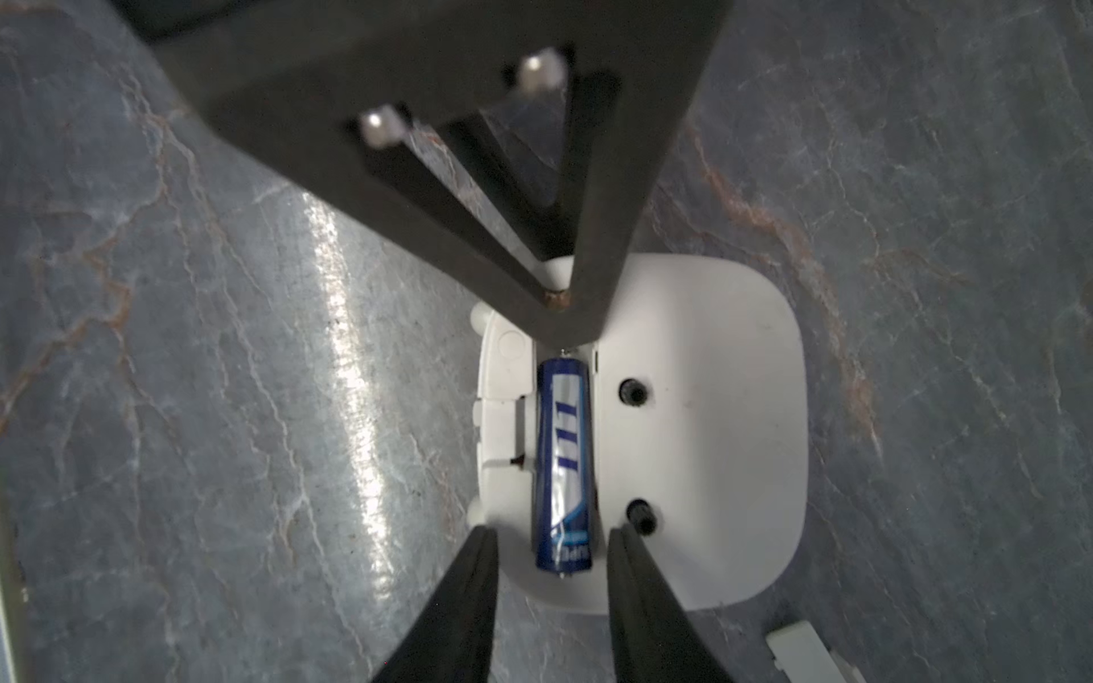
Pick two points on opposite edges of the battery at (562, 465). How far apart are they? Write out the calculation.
Real size ≈ 1.4 cm
Edge pixels: (536, 465), (591, 465)
Size in the image = 591 − 536 = 55 px
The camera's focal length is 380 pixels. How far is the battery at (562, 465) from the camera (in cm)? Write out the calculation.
Depth = focal length × real size / size in the image = 380 × 1.4 / 55 = 9.7 cm
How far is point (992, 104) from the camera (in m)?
0.15
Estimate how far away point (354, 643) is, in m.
0.13
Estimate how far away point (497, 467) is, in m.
0.10
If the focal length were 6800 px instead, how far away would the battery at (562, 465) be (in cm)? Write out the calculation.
Depth = focal length × real size / size in the image = 6800 × 1.4 / 55 = 173.1 cm
